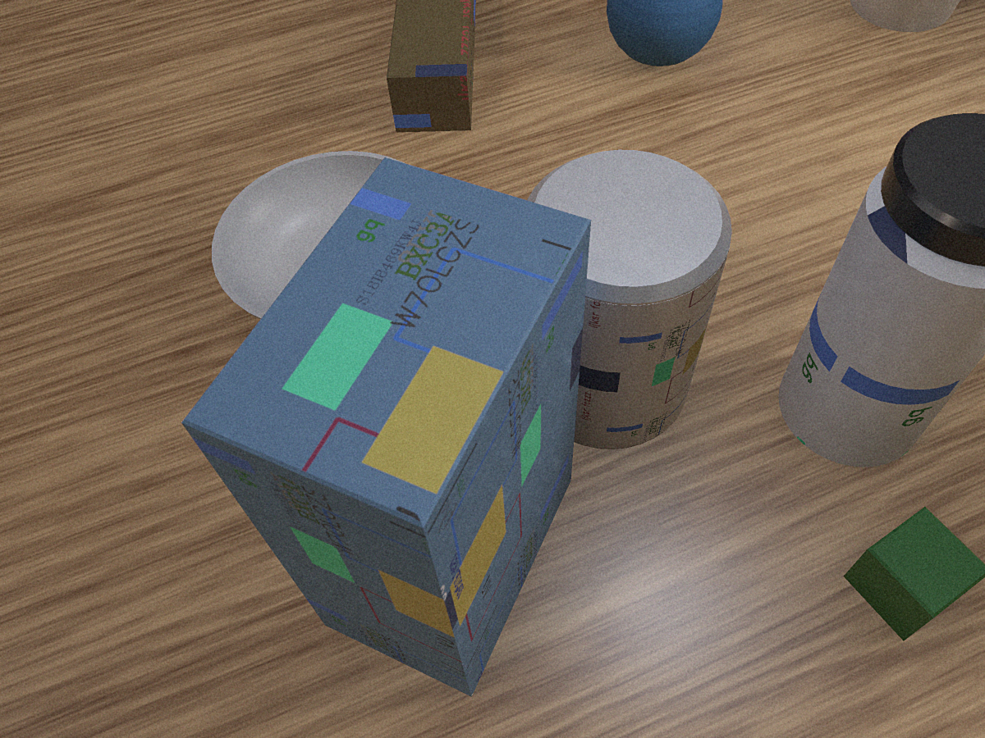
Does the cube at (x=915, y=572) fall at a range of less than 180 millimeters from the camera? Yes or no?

no

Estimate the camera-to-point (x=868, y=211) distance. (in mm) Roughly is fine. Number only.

269

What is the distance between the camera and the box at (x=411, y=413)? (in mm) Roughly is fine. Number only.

192

